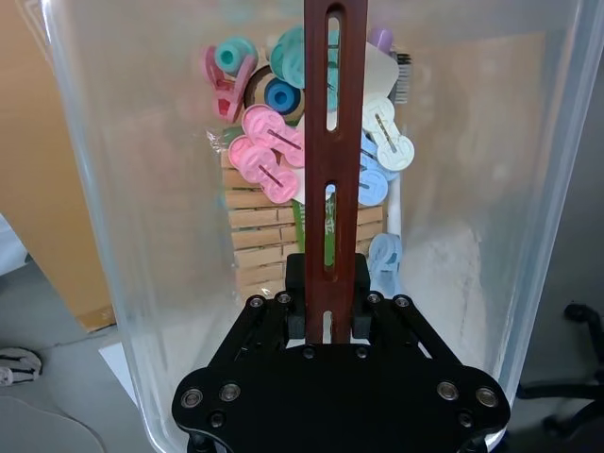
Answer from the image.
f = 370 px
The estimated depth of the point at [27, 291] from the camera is 100 cm.
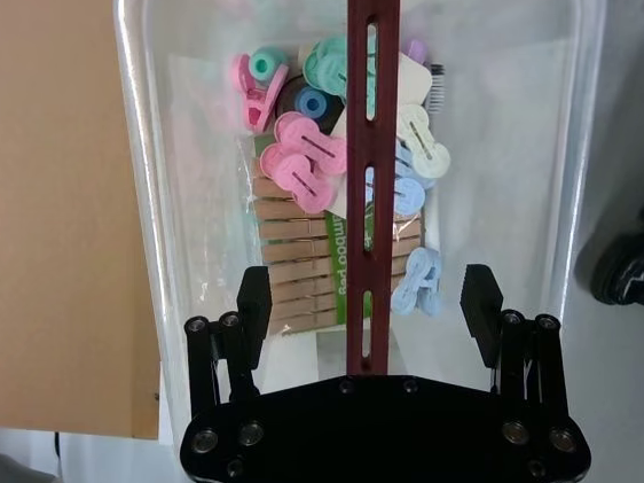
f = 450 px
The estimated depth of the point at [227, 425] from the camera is 11 cm.
